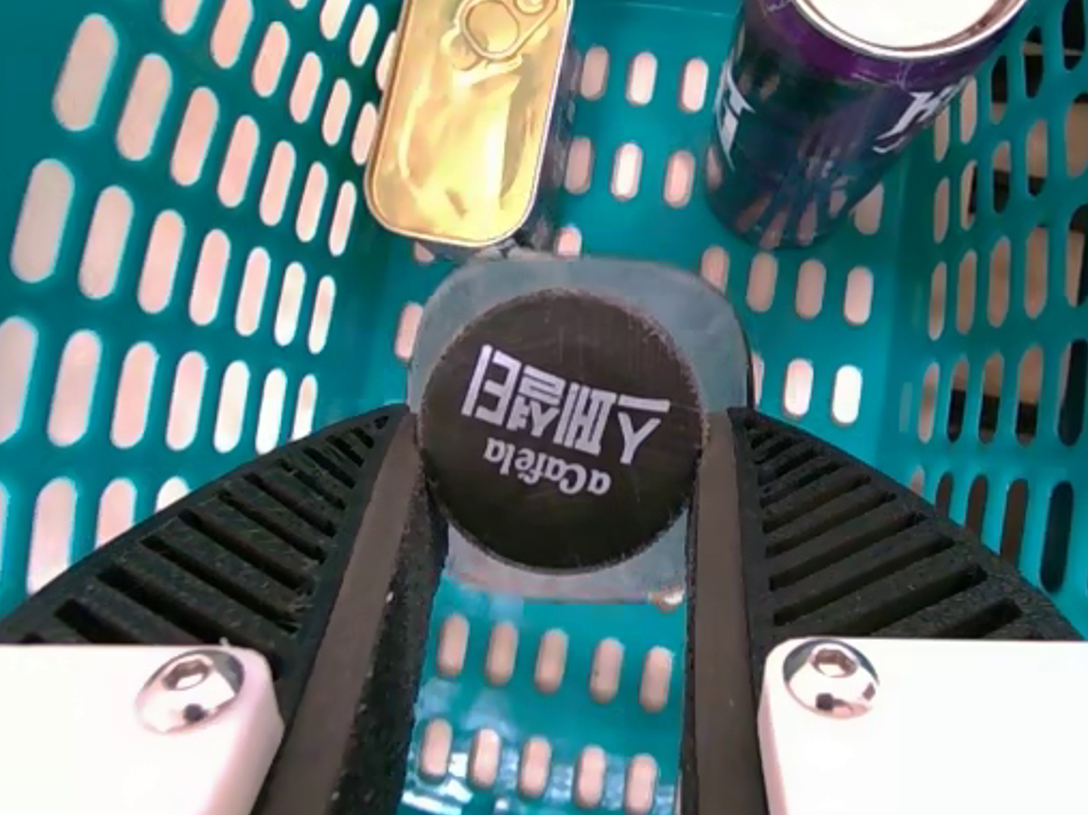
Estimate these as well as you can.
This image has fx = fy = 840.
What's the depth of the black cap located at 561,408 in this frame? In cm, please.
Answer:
11.3 cm
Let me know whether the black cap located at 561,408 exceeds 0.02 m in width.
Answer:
yes
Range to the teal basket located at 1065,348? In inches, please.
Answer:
7.9 in
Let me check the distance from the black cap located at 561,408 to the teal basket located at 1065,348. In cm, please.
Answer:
14.4 cm
